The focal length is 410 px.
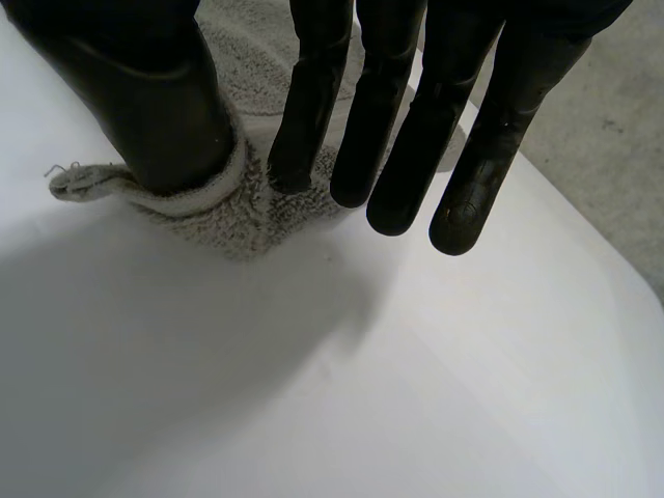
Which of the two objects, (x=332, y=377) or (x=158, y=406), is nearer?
(x=158, y=406)

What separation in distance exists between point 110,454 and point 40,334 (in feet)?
0.12

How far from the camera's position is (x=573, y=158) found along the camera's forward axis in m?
0.60

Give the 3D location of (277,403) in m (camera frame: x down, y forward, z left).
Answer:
(0.050, 0.130, 0.016)

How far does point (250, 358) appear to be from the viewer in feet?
0.44

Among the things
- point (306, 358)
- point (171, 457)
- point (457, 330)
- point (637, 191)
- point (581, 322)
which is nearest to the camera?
point (171, 457)

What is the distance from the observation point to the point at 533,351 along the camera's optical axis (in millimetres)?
246

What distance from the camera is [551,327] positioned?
11.04 inches

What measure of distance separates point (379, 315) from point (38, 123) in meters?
0.15

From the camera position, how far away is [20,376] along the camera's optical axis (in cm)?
9.7

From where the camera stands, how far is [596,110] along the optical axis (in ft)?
1.86

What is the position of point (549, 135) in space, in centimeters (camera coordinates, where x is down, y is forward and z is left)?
(-16.4, 60.4, -32.9)

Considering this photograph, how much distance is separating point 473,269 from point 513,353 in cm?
5.7

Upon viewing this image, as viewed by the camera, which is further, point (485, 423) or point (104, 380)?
point (485, 423)

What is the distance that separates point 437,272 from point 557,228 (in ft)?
1.00

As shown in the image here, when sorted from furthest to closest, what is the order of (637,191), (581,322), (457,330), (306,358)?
(637,191) → (581,322) → (457,330) → (306,358)

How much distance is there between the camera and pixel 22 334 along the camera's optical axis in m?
0.10

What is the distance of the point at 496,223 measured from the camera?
0.34 m

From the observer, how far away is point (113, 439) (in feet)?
0.33

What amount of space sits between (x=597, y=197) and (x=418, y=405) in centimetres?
58.6

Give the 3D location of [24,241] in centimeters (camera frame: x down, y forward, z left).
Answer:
(-0.1, 11.3, 8.5)

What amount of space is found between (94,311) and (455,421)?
0.14 meters
